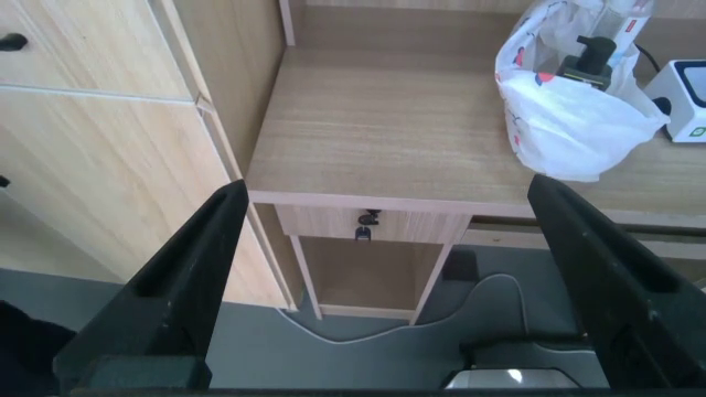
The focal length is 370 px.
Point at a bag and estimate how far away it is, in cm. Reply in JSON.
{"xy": [577, 126], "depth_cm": 43.8}
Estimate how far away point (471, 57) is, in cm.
65.1
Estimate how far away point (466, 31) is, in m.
0.699
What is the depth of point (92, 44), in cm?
37.3
